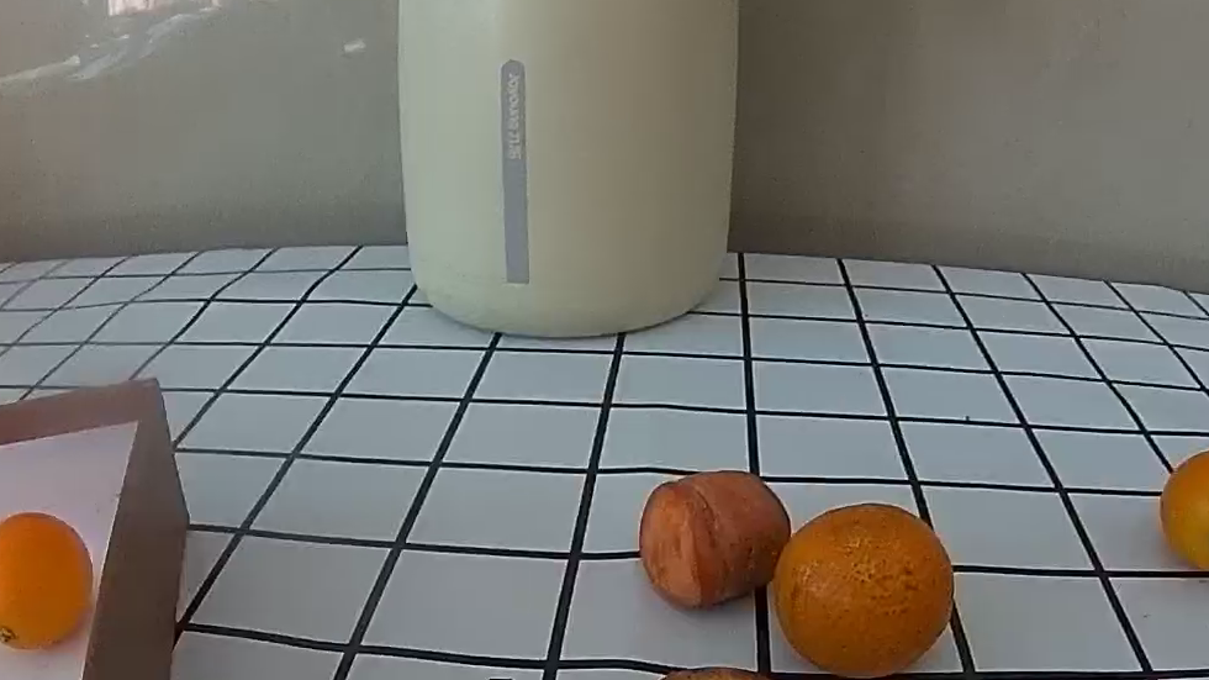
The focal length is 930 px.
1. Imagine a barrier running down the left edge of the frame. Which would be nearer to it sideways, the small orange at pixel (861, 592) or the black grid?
the black grid
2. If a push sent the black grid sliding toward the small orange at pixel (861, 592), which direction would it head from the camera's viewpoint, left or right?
right
